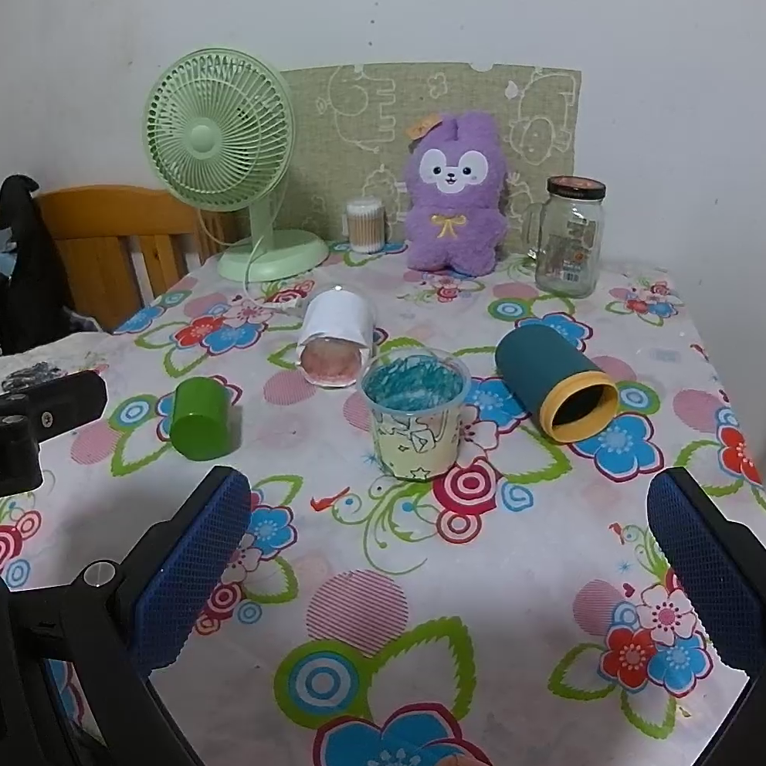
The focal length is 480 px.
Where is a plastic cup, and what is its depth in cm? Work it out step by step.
Position in the image: (415, 388)
Endpoints: (398, 478), (421, 347)
Span in pixels = sqrt((421 - 398)^2 + (478 - 347)^2) = 133 px
True span ≈ 9.7 cm
Depth = focal length * true span / span in pixels = 480 * 9.7 / 133 = 35.0 cm
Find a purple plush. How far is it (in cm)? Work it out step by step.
Position in the image: (454, 172)
Endpoints: (409, 194), (501, 193)
Span in pixels = sqrt((501 - 409)^2 + (194 - 193)^2) = 92 px
True span ≈ 12.4 cm
Depth = focal length * true span / span in pixels = 480 * 12.4 / 92 = 64.7 cm
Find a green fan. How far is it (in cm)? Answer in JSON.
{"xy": [218, 120], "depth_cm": 48.0}
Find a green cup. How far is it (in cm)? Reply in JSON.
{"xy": [201, 434], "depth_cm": 32.7}
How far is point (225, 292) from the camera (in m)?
0.60
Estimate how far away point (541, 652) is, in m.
0.22
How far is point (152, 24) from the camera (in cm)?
60.2
